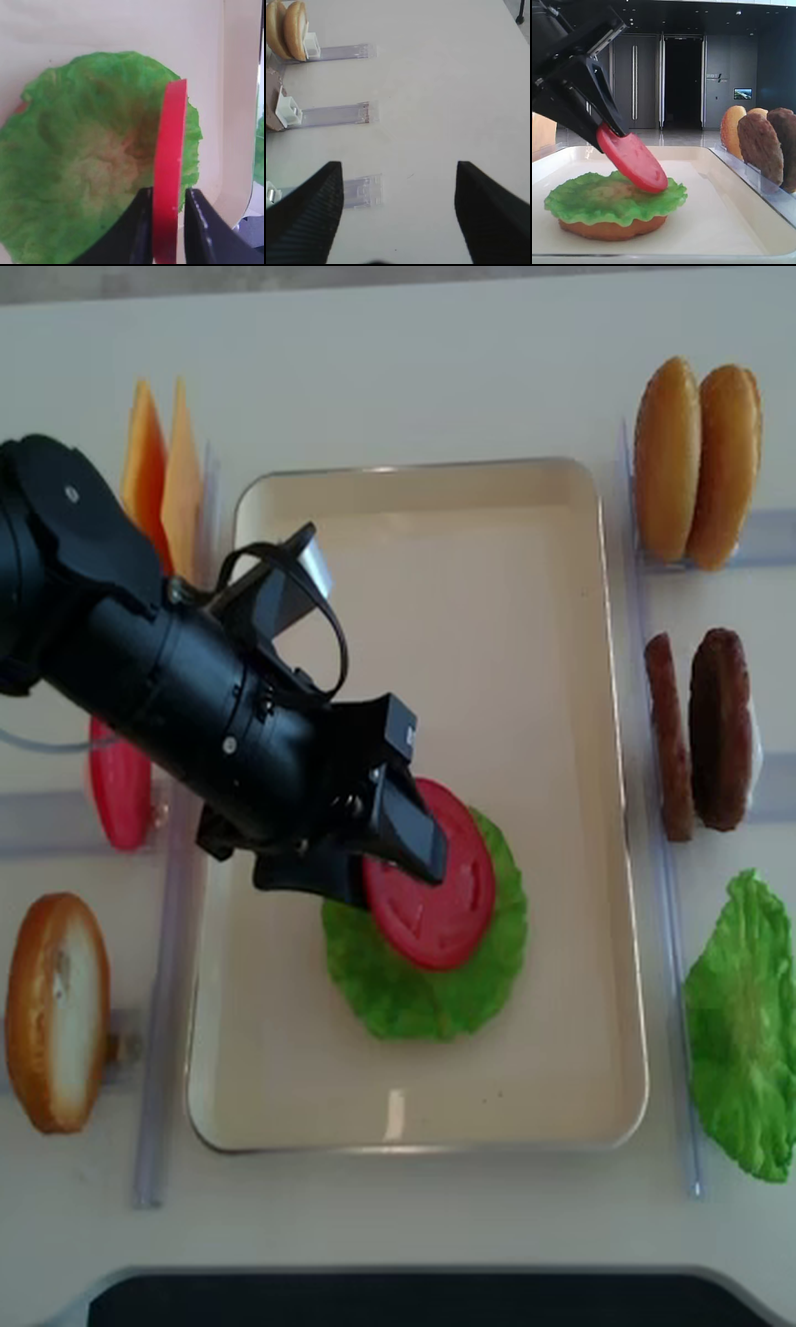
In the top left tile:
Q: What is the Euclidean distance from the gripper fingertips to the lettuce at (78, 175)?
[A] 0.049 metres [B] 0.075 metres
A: A
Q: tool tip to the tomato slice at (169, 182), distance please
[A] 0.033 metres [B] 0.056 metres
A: A
